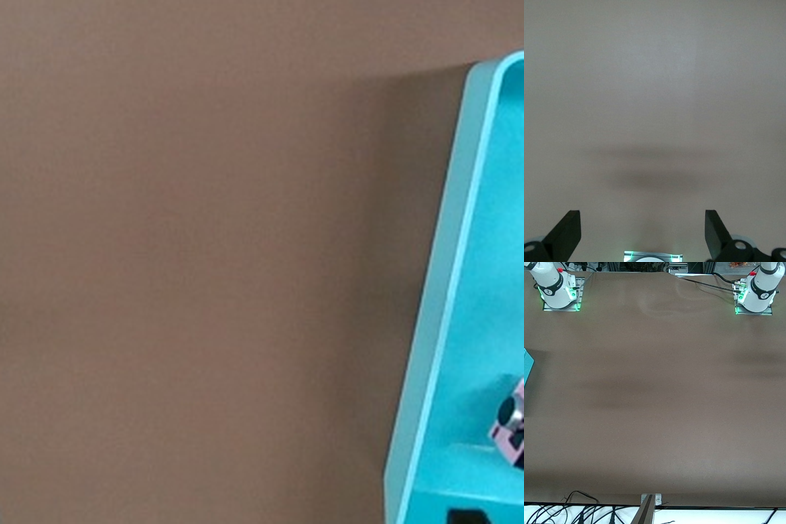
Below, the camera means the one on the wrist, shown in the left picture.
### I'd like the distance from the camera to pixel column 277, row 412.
20.8 in

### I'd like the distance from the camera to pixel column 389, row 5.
17.3 in

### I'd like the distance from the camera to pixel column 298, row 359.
20.2 in

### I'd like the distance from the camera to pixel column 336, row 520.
21.8 in

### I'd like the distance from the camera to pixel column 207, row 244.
19.4 in

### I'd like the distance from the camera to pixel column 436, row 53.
17.6 in

